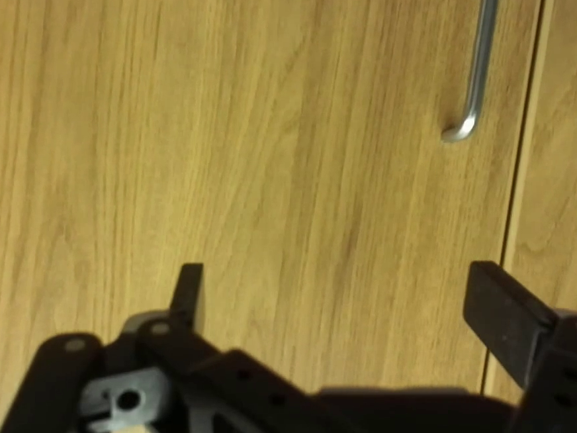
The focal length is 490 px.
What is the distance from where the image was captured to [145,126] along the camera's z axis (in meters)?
0.260

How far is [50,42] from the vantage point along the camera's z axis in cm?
25.1

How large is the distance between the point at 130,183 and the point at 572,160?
24.2 cm

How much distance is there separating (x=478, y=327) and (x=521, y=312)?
26mm

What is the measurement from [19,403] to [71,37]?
0.223 meters

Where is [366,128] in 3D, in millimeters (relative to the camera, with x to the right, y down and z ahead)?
(43, -49, 274)

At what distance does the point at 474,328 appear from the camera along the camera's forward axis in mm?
161

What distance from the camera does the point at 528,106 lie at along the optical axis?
279 millimetres

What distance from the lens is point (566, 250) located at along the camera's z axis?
285 millimetres

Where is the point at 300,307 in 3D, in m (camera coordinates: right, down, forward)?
(0.006, 0.051, 0.275)

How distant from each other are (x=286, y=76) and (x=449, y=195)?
112mm

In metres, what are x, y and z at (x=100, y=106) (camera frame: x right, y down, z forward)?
(-0.102, -0.060, 0.256)

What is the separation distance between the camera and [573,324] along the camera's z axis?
12.4cm

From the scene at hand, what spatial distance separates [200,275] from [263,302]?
133 mm

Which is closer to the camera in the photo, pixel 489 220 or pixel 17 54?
pixel 17 54

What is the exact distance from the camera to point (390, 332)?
28.2cm

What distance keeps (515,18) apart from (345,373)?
0.707 feet

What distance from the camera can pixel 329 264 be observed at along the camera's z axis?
0.276 m

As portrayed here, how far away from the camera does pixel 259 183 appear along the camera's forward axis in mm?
269
